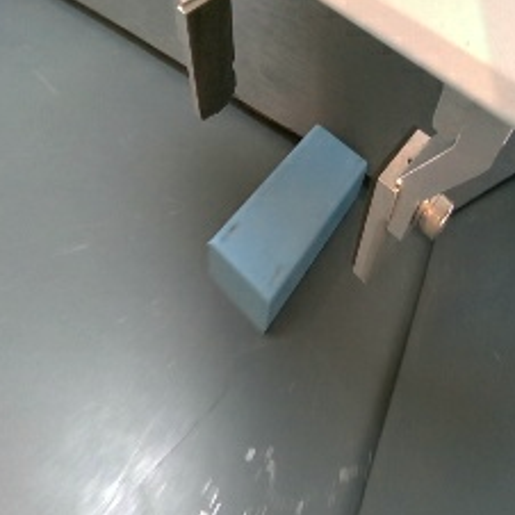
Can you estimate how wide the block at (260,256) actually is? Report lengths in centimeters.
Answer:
4.5
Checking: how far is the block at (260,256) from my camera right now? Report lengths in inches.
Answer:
7.1
